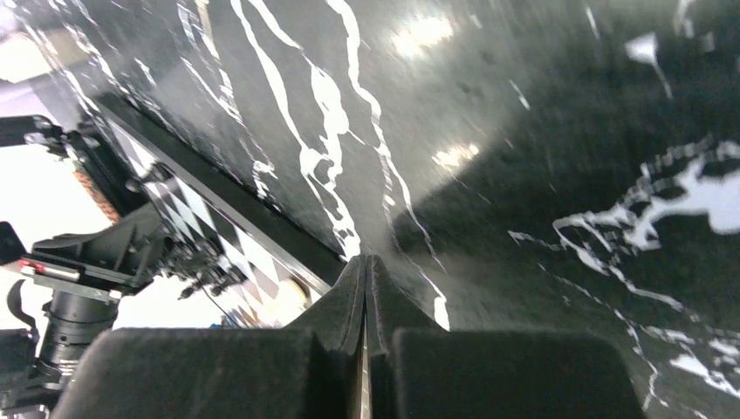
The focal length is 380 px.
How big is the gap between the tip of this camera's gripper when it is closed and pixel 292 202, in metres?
0.06

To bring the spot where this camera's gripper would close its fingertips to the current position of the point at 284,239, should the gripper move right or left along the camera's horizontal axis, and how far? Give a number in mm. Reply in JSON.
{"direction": "left", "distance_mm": 42}

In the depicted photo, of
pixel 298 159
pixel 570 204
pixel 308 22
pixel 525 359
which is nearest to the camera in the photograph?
pixel 525 359

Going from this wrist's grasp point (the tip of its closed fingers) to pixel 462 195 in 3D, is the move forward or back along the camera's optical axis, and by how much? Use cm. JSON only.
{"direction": "back", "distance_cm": 4.2}

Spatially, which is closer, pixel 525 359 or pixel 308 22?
pixel 525 359

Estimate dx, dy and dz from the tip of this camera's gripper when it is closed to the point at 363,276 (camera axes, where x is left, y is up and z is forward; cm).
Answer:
(0.1, 0.1, -3.3)

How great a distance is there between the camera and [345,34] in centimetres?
10.3

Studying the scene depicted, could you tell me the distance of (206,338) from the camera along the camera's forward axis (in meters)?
0.03

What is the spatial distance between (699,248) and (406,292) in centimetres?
10.6

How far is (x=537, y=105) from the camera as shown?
0.08 m

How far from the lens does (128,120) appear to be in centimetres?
27.2

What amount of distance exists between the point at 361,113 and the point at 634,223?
0.252ft

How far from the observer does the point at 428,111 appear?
0.10 m

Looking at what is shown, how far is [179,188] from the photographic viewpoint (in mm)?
258

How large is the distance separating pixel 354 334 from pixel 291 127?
0.317ft

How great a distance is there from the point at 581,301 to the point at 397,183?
63 millimetres

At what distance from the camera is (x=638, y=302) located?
0.09m

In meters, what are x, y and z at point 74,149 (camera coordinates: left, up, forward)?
(0.340, 0.073, 0.428)

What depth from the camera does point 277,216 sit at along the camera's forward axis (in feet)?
0.67

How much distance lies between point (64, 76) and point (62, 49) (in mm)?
77

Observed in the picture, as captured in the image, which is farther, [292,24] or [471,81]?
[292,24]

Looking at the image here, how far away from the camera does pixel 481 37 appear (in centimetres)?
7.8

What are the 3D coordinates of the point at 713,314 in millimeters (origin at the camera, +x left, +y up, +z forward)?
(-72, -21, 79)

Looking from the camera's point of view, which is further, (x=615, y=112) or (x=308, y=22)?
(x=308, y=22)

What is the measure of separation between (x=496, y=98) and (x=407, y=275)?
0.286 ft

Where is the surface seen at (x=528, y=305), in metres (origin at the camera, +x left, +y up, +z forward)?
(-0.048, -0.028, 0.115)

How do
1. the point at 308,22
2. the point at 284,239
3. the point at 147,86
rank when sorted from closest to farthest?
the point at 308,22 < the point at 284,239 < the point at 147,86
